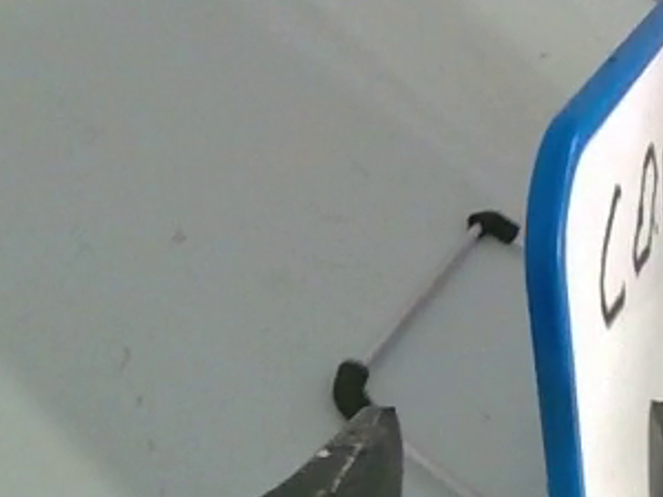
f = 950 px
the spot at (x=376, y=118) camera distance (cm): 45.8
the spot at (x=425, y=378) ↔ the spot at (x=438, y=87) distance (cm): 20.4
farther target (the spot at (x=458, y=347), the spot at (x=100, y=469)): spot at (x=458, y=347)
